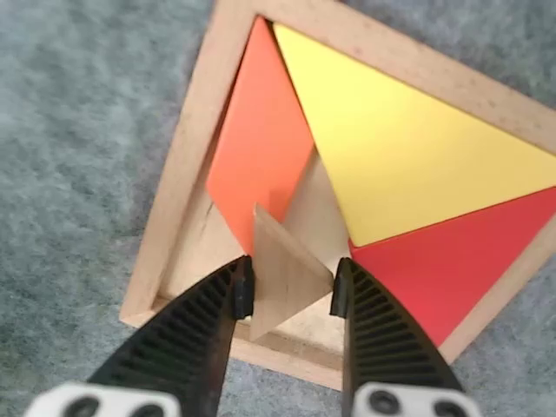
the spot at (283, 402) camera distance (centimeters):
17.6
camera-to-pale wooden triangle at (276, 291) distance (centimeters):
11.6
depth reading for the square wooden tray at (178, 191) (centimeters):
12.1
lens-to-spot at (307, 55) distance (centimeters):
10.2
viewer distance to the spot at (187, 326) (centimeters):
9.4
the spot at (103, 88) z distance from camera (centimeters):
11.6
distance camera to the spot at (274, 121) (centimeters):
11.0
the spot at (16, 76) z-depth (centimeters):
11.5
